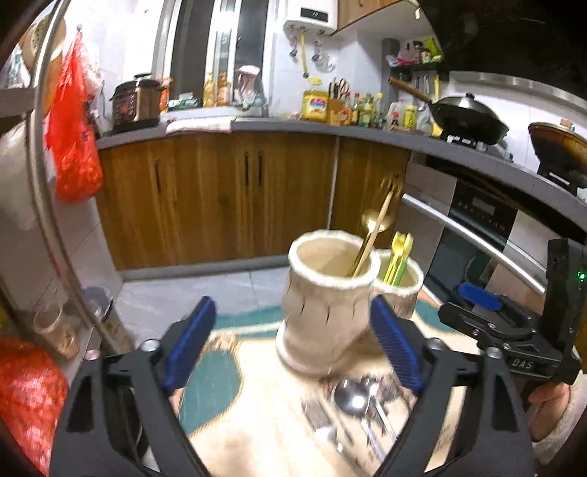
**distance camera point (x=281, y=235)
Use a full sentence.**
By my estimate, point (x=281, y=235) is 118.5 cm from the camera.

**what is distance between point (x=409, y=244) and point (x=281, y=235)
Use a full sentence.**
A straight line from point (x=409, y=244) to point (x=281, y=235) would be 94.7 cm long.

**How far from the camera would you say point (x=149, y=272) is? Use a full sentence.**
The camera is separated from point (x=149, y=272) by 105.1 cm.

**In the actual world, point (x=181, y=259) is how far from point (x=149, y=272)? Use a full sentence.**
The direct distance between point (x=181, y=259) and point (x=149, y=272) works out to 22.3 cm.

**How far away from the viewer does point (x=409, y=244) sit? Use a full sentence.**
Looking through the camera, point (x=409, y=244) is about 25.9 cm away.

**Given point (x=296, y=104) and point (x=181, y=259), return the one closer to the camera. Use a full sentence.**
Between point (x=296, y=104) and point (x=181, y=259), the one more in the foreground is point (x=181, y=259).

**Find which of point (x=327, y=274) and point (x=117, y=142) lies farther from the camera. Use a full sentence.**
Between point (x=327, y=274) and point (x=117, y=142), the greater distance from the camera belongs to point (x=117, y=142).

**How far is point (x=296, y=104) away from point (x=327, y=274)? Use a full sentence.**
Taking depth into account, point (x=296, y=104) and point (x=327, y=274) are 143.5 cm apart.

